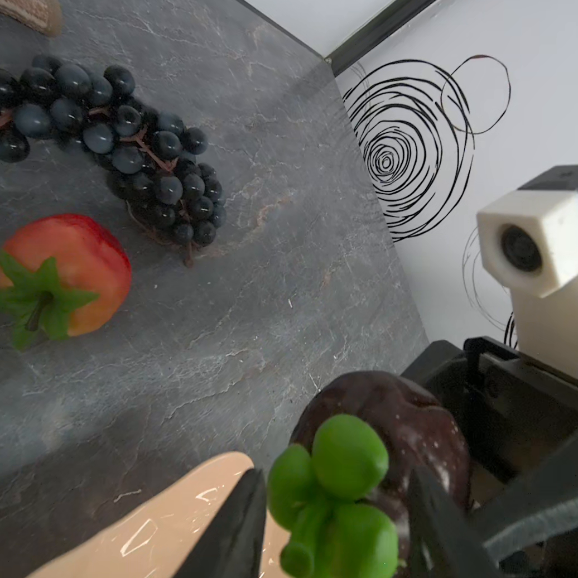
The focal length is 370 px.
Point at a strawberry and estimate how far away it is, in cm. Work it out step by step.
Location: (62, 267)
Opposite edges: (42, 219), (71, 335)
Apparent size = sqrt((71 - 42)**2 + (335 - 219)**2) = 120 px
Real size ~ 5.6 cm
Depth = focal length * real size / apparent size = 370 * 5.6 / 120 = 17.3 cm
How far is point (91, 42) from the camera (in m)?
0.290
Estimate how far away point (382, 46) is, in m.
0.725
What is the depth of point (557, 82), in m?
0.592
